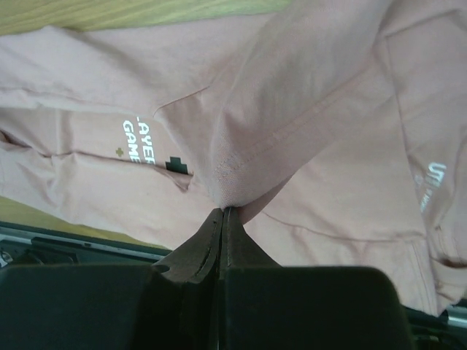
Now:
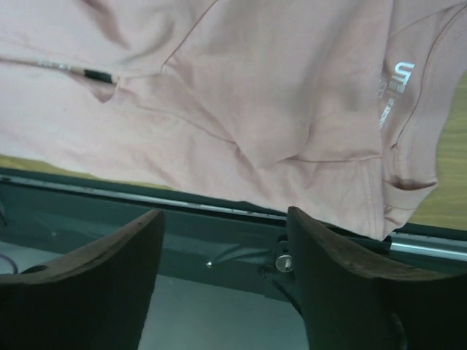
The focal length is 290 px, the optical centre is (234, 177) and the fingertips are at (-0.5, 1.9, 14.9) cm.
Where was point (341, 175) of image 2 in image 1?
[390, 253]
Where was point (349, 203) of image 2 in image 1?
[399, 279]
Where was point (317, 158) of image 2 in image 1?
[365, 237]
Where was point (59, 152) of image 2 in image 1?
[138, 227]
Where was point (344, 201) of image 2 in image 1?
[395, 277]
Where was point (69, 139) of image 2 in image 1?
[148, 217]
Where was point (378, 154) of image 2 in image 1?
[422, 235]
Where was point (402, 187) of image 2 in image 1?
[451, 265]
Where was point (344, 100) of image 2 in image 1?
[383, 190]
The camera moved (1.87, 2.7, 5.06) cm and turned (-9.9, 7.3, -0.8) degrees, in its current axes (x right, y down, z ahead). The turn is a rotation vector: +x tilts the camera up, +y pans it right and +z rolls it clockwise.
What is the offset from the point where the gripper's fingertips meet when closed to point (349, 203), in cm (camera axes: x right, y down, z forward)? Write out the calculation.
Same point in image 1: (399, 279)
Lens distortion: small, but the parallax is too slight for a reliable depth
Depth: about 25.6 cm
Right of the camera = (x - centre x) * depth / focal length = (349 - 234) * 25.6 / 290 = 10.2 cm
Down from the camera = (y - centre y) * depth / focal length = (203 - 177) * 25.6 / 290 = 2.3 cm
Offset = (right, down, depth) - fingertips = (10.2, 2.3, 25.6) - (-0.5, 1.9, 14.9) = (10.7, 0.4, 10.7) cm
Between the fingers? no
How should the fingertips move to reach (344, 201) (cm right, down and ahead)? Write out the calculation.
Same point in image 1: (395, 277)
Lens distortion: small, but the parallax is too slight for a reliable depth
Depth: about 25.8 cm
Right of the camera = (x - centre x) * depth / focal length = (344 - 234) * 25.8 / 290 = 9.8 cm
Down from the camera = (y - centre y) * depth / focal length = (201 - 177) * 25.8 / 290 = 2.1 cm
Offset = (right, down, depth) - fingertips = (9.8, 2.1, 25.8) - (-0.5, 1.9, 14.9) = (10.3, 0.2, 10.9) cm
Between the fingers? no
